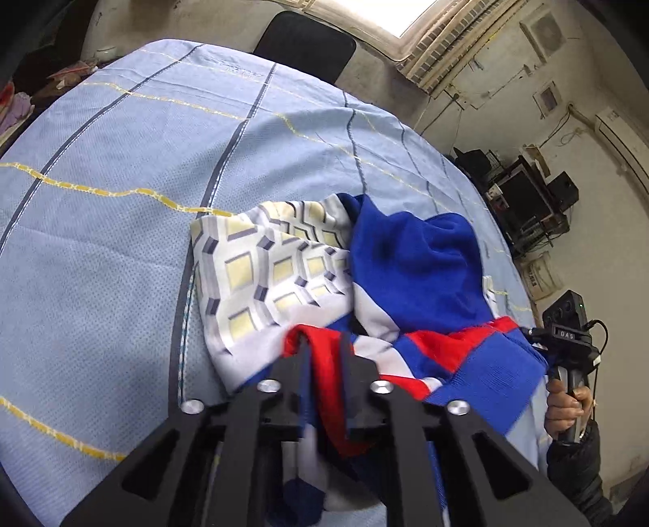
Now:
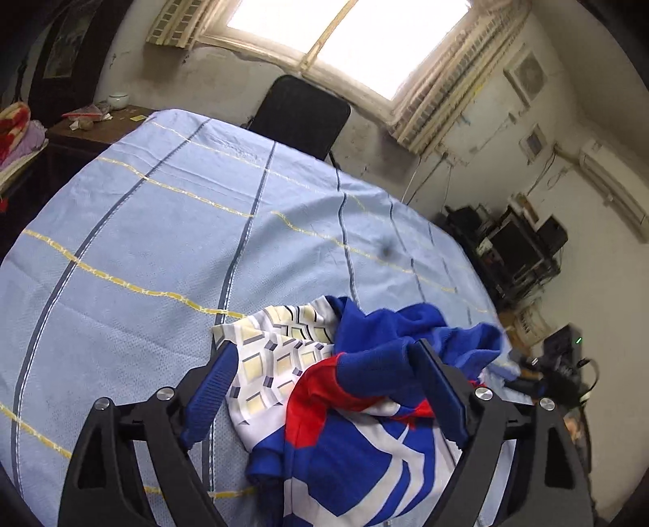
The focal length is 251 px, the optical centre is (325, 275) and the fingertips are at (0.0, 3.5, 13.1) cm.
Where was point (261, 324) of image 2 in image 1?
[253, 220]
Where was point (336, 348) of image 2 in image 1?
[352, 254]
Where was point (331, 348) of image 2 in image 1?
[345, 254]
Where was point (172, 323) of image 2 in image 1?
[140, 224]
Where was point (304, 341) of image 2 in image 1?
[310, 242]
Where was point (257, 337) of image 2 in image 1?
[247, 232]
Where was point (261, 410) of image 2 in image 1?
[249, 333]
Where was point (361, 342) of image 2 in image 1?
[383, 248]
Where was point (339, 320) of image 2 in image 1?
[354, 222]
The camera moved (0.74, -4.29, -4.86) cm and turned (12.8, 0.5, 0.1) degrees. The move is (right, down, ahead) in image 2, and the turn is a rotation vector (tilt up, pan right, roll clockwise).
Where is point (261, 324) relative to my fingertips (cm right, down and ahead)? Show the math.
In image 1: (253, 220)
Lens distortion: too large to triangulate
Depth ~ 21.3 cm
Right of the camera ~ -5.7 cm
Down from the camera ~ 4.3 cm
Offset = (right, down, depth) - fingertips = (-5.7, 4.3, 21.3) - (0.0, 3.5, 13.1) = (-5.7, 0.8, 8.2) cm
If I closed now, would that point be between the fingertips? no
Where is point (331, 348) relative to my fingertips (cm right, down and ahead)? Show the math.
In image 1: (345, 254)
Lens distortion: small
With the camera's turn undone = (345, 254) rotated by (-12.8, -0.5, -0.1) degrees = (343, 310)
Parallax in y = 310 - 348 = -38 px
Pixels from centre = 310 - 275 = 35 px
Depth = (focal length * move down - pixels from centre * move ahead) / parallax = (251 * (-4.29) - 35 * (-4.86)) / (-38) = (-1076.79 - (-170.1)) / (-38) = -906.69 / (-38) = 23.9 cm
Right of the camera ~ 0.6 cm
Down from the camera ~ 7.1 cm
Offset = (right, down, depth) - fingertips = (0.6, 7.1, 23.9) - (0.0, 3.5, 13.1) = (0.6, 3.6, 10.8) cm
If I closed now, would that point be between the fingertips? no
